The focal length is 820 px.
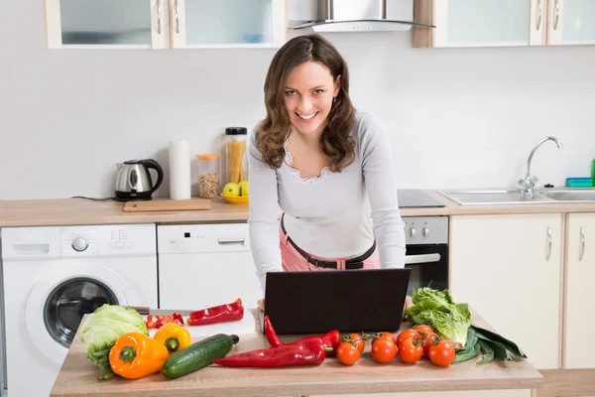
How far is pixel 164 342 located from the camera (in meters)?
1.86

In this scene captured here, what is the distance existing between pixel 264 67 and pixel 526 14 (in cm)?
127

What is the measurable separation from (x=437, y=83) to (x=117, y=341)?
276 centimetres

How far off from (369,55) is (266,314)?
240 centimetres

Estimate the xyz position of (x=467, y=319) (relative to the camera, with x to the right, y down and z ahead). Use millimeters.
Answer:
(405, 287, 1957)

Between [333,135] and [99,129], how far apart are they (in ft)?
6.57

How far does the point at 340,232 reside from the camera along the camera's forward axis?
2533 millimetres

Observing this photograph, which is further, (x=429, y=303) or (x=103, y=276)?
(x=103, y=276)

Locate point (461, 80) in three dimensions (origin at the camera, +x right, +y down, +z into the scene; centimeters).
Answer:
(83, -59, 416)

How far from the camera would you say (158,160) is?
13.4 ft

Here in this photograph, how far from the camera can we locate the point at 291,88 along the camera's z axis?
2172mm

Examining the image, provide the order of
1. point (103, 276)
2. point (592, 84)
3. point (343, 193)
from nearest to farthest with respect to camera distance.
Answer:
point (343, 193)
point (103, 276)
point (592, 84)

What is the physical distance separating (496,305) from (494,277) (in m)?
0.13

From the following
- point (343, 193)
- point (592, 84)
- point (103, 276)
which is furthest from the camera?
point (592, 84)

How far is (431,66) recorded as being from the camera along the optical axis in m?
4.14

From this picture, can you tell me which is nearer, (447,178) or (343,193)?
(343,193)

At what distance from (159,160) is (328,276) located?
240 cm

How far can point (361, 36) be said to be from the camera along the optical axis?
407 centimetres

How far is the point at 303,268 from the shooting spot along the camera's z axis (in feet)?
8.46

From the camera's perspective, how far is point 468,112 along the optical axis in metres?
4.18

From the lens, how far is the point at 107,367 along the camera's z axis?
1778mm

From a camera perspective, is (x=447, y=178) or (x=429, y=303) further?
(x=447, y=178)

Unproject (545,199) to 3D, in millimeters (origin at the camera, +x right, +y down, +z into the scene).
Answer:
(1176, 7, 3889)
